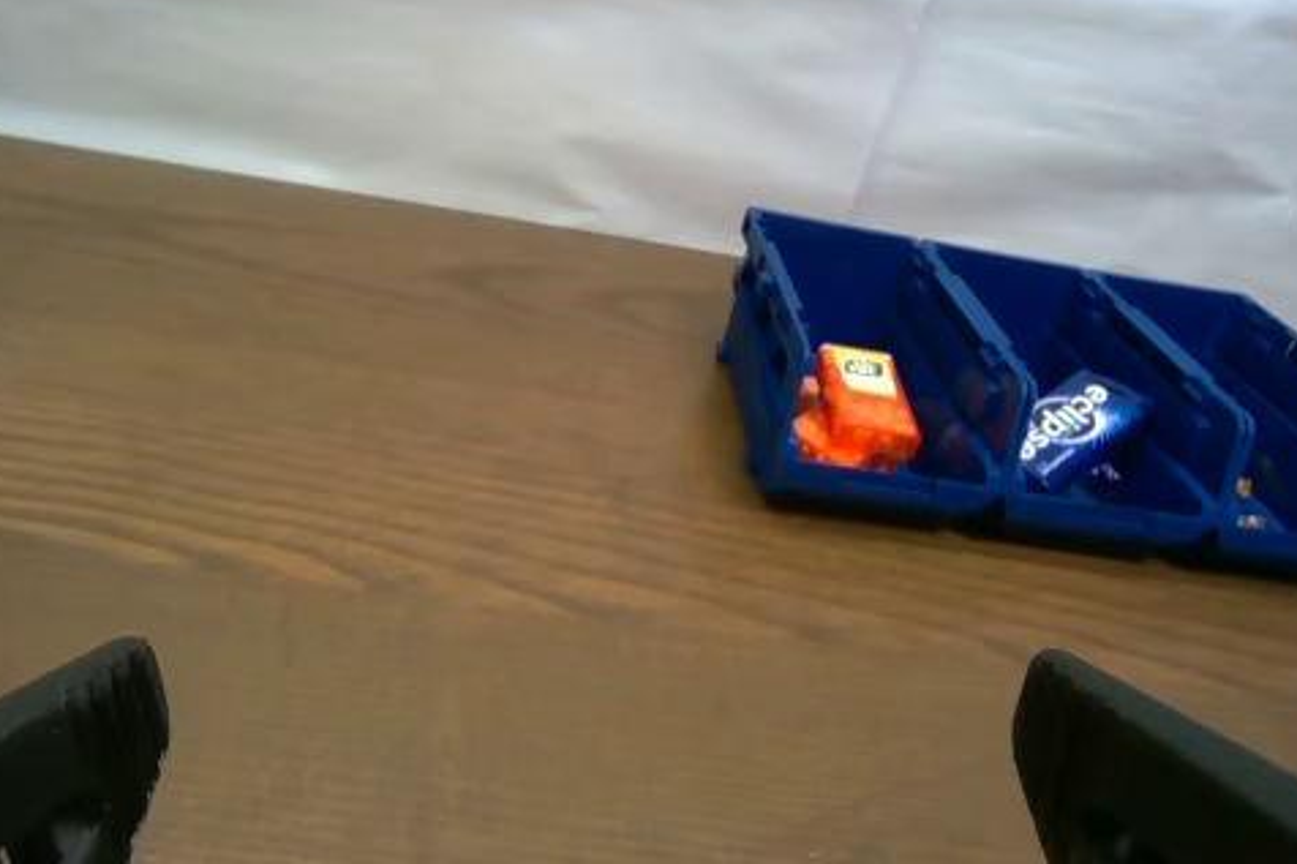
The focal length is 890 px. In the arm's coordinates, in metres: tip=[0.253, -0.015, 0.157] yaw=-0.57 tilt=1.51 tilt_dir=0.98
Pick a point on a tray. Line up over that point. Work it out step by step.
Tray: pixel (767, 374)
Spot straight below the gripper: below the picture
Gap right in the picture ≈ 0.096 m
Gap up in the picture ≈ 0.295 m
Picture right, in the arm's axes = (cos(yaw), sin(yaw)) = (cos(-0.57), sin(-0.57)) = (0.842, -0.540)
Picture up, in the arm's axes = (-sin(yaw), cos(yaw)) = (0.540, 0.842)
Move = gap right × picture right + gap up × picture up = 0.096 × (0.842, -0.540) + 0.295 × (0.540, 0.842) = (0.240, 0.197) m
New position = tip + move = (0.253, -0.015) + (0.240, 0.197) = (0.493, 0.182) m
Distance to move = √(0.240² + 0.197²) = 0.310 m
Lined up before the move (within 0.02 m)? 0.310 ≥ 0.02, so no
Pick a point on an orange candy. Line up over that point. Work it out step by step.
Orange candy: pixel (865, 402)
Spot straight below the gripper: below the picture
Gap right in the picture ≈ 0.138 m
Gap up in the picture ≈ 0.276 m
Picture right, in the arm's axes = (cos(yaw), sin(yaw)) = (cos(-0.57), sin(-0.57)) = (0.842, -0.540)
Picture up, in the arm's axes = (-sin(yaw), cos(yaw)) = (0.540, 0.842)
Move = gap right × picture right + gap up × picture up = 0.138 × (0.842, -0.540) + 0.276 × (0.540, 0.842) = (0.265, 0.158) m
New position = tip + move = (0.253, -0.015) + (0.265, 0.158) = (0.518, 0.143) m
Distance to move = √(0.265² + 0.158²) = 0.309 m
Lined up before the move (within 0.02 m)? 0.309 ≥ 0.02, so no
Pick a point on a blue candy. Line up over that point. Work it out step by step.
Blue candy: pixel (1074, 423)
Spot straight below the gripper: below the picture
Gap right in the picture ≈ 0.238 m
Gap up in the picture ≈ 0.284 m
Picture right, in the arm's axes = (cos(yaw), sin(yaw)) = (cos(-0.57), sin(-0.57)) = (0.842, -0.540)
Picture up, in the arm's axes = (-sin(yaw), cos(yaw)) = (0.540, 0.842)
Move = gap right × picture right + gap up × picture up = 0.238 × (0.842, -0.540) + 0.284 × (0.540, 0.842) = (0.354, 0.111) m
New position = tip + move = (0.253, -0.015) + (0.354, 0.111) = (0.607, 0.096) m
Distance to move = √(0.354² + 0.111²) = 0.371 m
Lined up before the move (within 0.02 m)? 0.371 ≥ 0.02, so no
